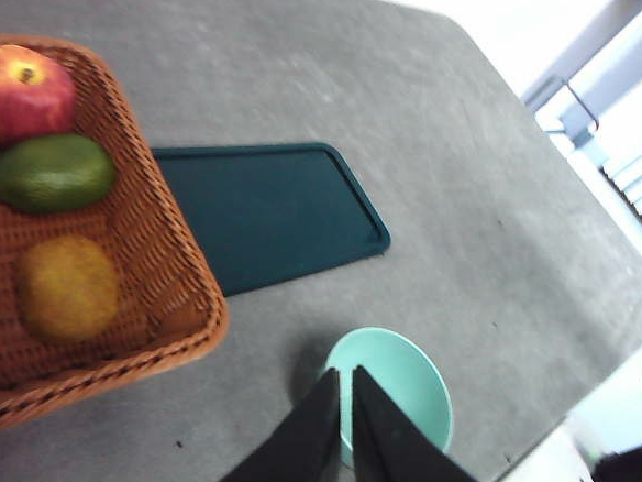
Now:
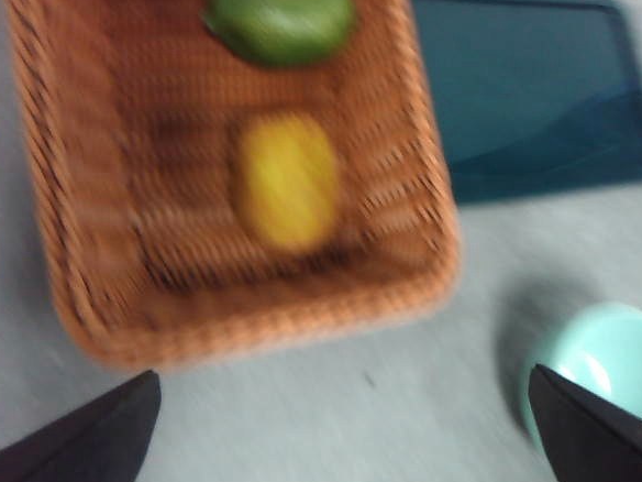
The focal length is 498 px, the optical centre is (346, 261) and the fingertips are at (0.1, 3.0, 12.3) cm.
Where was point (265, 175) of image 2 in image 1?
[44, 279]
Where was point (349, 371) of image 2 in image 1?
[158, 441]
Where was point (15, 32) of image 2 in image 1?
out of view
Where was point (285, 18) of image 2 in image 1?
[54, 175]
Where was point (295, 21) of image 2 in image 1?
[63, 177]
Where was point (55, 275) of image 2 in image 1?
out of view
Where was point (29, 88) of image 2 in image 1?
out of view
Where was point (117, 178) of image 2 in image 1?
out of view
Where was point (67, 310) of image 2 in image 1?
out of view
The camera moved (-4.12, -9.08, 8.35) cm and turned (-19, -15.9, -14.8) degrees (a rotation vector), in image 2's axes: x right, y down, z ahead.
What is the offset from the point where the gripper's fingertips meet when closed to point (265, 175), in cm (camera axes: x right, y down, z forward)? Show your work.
In image 1: (44, 279)
Lens distortion: small
Without the rotation = (44, 279) rotated by (19, 15.9, 14.8) degrees = (222, 60)
Disparity in y = 60 - 175 = -115 px
Pixels from centre = 60 - 261 = -201 px
Depth = (focal length × move down - pixels from centre × move ahead) / disparity = (498 × (-9.08) - (-201) × 8.35) / (-115) = (-4521.84 - (-1678.35)) / (-115) = -2843.49 / (-115) = 24.7 cm
Right of the camera = (x - centre x) × depth / focal length = (265 - 346) × 24.7 / 498 = -4.0 cm
Down from the camera = (y - centre y) × depth / focal length = (175 - 261) × 24.7 / 498 = -4.3 cm
Offset = (right, down, depth) - fingertips = (-4.0, -4.3, 24.7) - (0.1, 3.0, 12.3) = (-4.1, -7.3, 12.4) cm
Would the fingertips close on that exact spot? no
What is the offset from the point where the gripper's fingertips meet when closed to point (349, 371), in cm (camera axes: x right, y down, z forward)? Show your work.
In image 1: (158, 441)
Lens distortion: small
Without the rotation = (158, 441) rotated by (19, 15.9, 14.8) degrees = (294, 233)
Disparity in y = 233 - 371 = -138 px
Pixels from centre = 233 - 261 = -28 px
Depth = (focal length × move down - pixels from centre × move ahead) / disparity = (498 × (-9.08) - (-28) × 8.35) / (-138) = (-4521.84 - (-233.8)) / (-138) = -4288.04 / (-138) = 31.1 cm
Right of the camera = (x - centre x) × depth / focal length = (349 - 346) × 31.1 / 498 = 0.2 cm
Down from the camera = (y - centre y) × depth / focal length = (371 - 261) × 31.1 / 498 = 6.9 cm
Offset = (right, down, depth) - fingertips = (0.2, 6.9, 31.1) - (0.1, 3.0, 12.3) = (0.1, 3.9, 18.8) cm
Would the fingertips close on that exact spot? no
